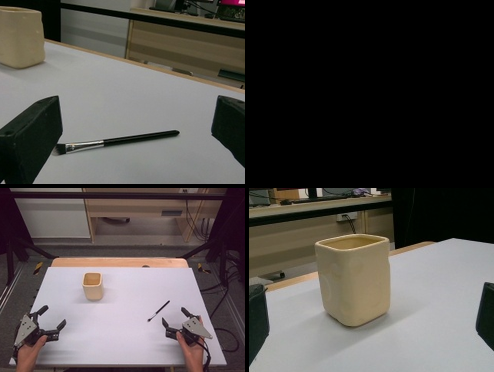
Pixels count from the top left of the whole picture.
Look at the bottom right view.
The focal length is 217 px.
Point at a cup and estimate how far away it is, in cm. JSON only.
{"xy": [353, 278], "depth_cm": 25.7}
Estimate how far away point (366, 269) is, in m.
0.264
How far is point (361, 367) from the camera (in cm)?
22.3
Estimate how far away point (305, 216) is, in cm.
115.4
